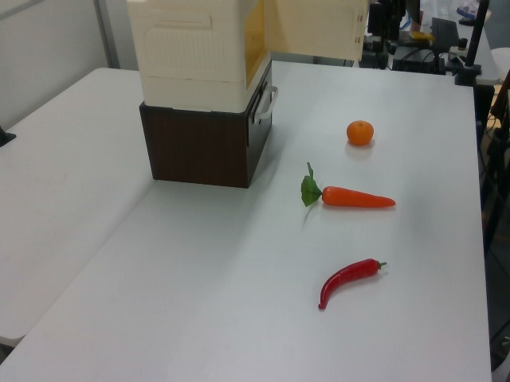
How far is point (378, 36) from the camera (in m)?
1.005
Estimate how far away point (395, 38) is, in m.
1.089
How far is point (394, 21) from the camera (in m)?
1.073
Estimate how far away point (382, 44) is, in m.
1.017
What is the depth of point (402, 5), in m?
1.060
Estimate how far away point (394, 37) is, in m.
1.089
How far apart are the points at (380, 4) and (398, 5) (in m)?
0.077
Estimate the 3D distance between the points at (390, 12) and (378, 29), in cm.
5.1
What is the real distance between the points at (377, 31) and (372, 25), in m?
0.022
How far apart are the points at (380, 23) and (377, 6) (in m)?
0.033
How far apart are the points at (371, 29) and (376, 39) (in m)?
0.032
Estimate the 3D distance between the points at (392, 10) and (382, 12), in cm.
4.3
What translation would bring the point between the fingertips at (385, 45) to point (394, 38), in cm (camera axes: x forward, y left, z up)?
2.5, -2.8, 2.4
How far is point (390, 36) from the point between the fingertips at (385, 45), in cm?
4.5
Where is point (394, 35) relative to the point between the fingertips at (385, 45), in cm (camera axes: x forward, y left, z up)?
2.1, -2.7, 2.9
